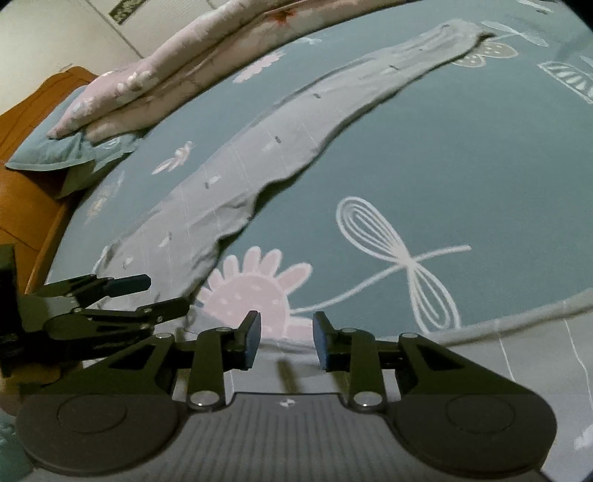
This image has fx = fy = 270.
Relative to point 456,244, how far back does point 242,271 sit in cm? Leave out the unit.
8.6
How far back from the lens is point 293,64 in cm? Leave out the unit.
45.3
Guess how far point 365,172 is from the lens. Report lengths in cm. Leave out the unit.
23.2
Estimate the camera's range to point 304,111. Report lengths in cm. Leave out the unit.
32.0
Which has the larger distance to the camera, point 185,219 or point 407,199?
point 185,219
